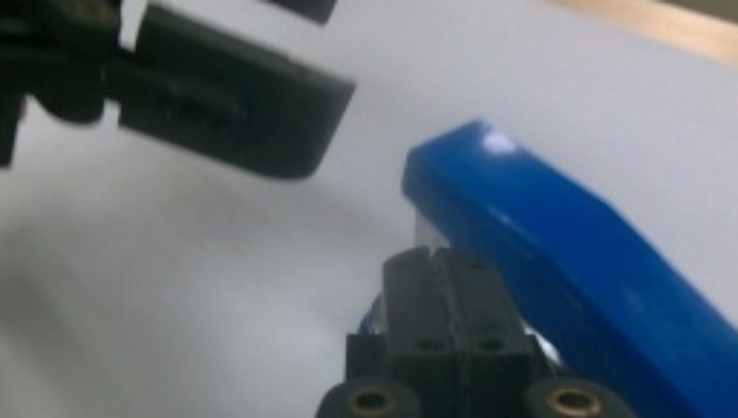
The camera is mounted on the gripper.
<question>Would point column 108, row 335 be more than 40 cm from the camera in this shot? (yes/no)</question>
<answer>no</answer>
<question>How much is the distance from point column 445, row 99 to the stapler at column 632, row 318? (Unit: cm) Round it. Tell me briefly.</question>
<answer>They're about 19 cm apart.</answer>
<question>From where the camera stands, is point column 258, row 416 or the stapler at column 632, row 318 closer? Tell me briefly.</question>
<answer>the stapler at column 632, row 318</answer>
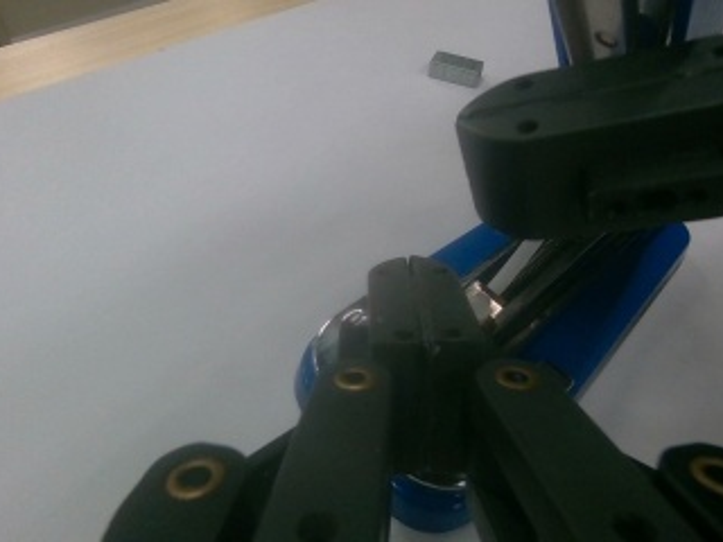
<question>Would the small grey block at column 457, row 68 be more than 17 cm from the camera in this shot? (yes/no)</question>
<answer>yes</answer>
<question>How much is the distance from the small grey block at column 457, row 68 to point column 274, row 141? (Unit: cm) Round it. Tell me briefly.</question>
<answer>They're about 10 cm apart.</answer>
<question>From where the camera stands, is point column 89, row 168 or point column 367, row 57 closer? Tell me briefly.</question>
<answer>point column 89, row 168</answer>
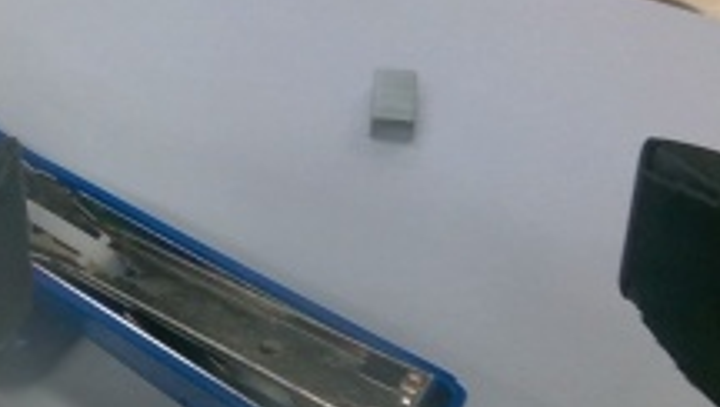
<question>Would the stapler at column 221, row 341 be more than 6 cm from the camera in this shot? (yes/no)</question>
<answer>yes</answer>
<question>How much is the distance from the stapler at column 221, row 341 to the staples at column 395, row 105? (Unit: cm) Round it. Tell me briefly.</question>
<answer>They're about 11 cm apart.</answer>
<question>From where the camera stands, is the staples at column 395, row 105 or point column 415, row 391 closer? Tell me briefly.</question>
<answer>point column 415, row 391</answer>
